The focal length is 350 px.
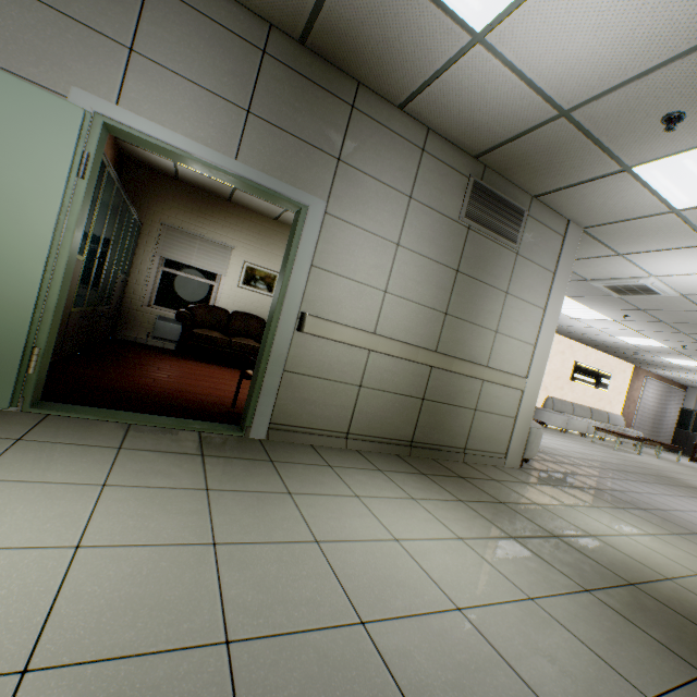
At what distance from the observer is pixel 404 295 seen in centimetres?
360

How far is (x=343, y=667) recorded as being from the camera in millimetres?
1119

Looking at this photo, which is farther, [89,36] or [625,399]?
[625,399]

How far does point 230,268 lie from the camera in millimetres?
7523

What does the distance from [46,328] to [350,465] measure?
2468 mm

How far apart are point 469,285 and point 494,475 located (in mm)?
2174

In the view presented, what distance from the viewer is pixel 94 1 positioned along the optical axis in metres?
2.30

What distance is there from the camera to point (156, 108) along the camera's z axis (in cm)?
251

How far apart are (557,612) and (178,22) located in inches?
171

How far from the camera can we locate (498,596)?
5.61 ft

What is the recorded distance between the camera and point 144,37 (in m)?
2.43

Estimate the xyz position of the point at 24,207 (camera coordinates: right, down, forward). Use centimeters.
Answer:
(-203, -88, 219)

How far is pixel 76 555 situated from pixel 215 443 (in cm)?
143

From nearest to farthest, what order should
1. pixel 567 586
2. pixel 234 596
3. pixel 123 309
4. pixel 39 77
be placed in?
pixel 234 596 < pixel 567 586 < pixel 39 77 < pixel 123 309

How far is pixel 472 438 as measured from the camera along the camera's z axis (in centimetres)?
425

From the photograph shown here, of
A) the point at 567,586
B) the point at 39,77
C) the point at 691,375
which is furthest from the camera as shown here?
the point at 691,375

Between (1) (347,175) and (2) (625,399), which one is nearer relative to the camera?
(1) (347,175)

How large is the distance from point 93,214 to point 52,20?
1.66 metres

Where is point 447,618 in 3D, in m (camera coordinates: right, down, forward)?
(0.41, 1.13, 1.47)

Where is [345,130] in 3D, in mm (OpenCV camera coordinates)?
(-24, -1957, 3123)

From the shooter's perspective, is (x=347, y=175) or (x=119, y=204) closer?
(x=347, y=175)

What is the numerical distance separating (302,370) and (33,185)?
2.23m

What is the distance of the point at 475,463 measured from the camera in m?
4.29
